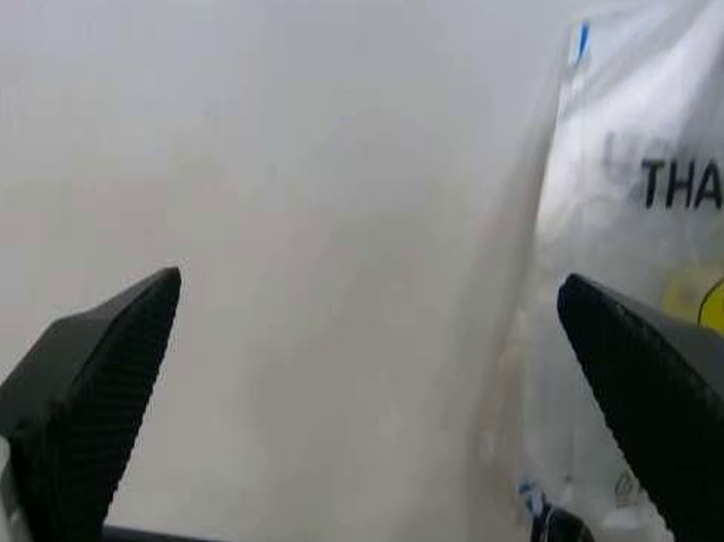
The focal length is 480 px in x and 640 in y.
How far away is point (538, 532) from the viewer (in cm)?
41.7

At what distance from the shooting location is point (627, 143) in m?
0.402

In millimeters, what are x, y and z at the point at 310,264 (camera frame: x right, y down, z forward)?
(-51, -5, 464)

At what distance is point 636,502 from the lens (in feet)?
1.470

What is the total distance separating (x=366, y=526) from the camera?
0.552 meters

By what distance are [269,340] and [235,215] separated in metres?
0.103

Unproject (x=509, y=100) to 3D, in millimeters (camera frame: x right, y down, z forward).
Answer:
(129, -112, 433)

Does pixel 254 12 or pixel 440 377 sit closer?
pixel 254 12

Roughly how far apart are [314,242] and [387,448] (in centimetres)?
19.3

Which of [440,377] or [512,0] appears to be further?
[440,377]

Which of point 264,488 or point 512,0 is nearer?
point 512,0

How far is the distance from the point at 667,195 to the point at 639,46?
9.4 cm

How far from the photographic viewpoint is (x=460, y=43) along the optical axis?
41.9 centimetres

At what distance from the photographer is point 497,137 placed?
1.447 ft

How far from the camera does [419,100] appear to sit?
1.408ft

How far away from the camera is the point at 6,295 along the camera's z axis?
0.458 m

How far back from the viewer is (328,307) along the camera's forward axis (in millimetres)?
476

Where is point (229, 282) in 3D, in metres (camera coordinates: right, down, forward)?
(-0.131, 0.008, 0.465)

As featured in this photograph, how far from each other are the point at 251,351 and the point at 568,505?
0.313m

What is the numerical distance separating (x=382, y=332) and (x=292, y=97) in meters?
0.192

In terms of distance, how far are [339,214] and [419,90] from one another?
109 millimetres
